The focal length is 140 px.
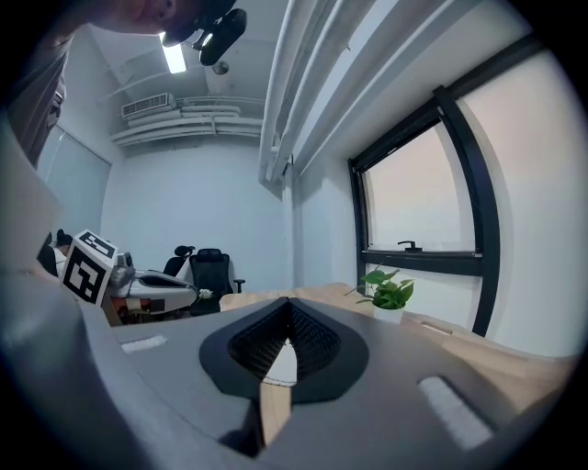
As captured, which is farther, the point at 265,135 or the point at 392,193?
the point at 265,135

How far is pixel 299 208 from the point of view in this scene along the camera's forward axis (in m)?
1.840

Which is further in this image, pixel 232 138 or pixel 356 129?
pixel 232 138

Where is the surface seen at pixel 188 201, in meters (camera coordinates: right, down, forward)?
(-1.537, -0.461, 1.778)

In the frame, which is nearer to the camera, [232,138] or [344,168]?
[344,168]

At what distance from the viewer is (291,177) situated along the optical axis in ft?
5.524

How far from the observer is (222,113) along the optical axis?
1.488 meters

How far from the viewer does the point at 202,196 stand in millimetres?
1839

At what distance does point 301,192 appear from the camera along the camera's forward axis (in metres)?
1.796

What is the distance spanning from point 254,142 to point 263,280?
7.428ft

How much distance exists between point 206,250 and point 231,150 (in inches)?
64.53

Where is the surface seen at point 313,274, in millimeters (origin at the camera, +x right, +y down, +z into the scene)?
(232, 442, 1426)

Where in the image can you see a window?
(422,220)

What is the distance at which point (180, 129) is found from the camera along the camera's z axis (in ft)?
4.730

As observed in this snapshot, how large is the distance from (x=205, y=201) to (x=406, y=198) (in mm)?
2319

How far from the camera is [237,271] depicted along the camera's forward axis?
189.4cm

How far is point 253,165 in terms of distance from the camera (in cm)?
207.6

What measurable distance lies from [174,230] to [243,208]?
1.098m
